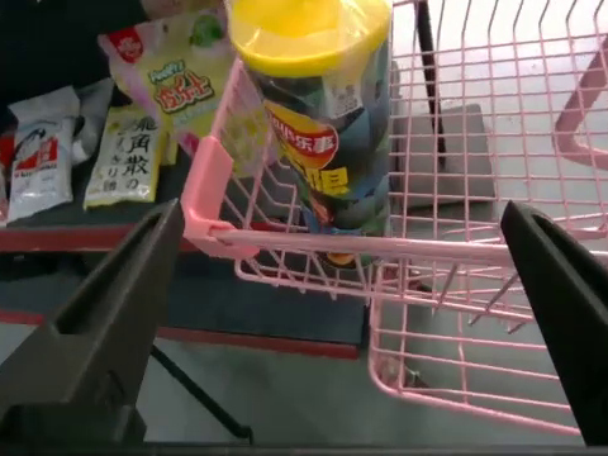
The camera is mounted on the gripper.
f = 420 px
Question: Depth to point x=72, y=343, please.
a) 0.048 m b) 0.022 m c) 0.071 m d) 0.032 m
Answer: c)

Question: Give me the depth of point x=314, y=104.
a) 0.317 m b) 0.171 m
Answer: b)

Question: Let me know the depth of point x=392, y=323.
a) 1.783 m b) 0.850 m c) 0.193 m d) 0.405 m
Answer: b)

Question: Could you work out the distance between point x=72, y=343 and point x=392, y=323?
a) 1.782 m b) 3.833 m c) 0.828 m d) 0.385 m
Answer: c)

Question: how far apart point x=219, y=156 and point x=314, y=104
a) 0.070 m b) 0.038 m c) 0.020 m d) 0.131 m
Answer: d)

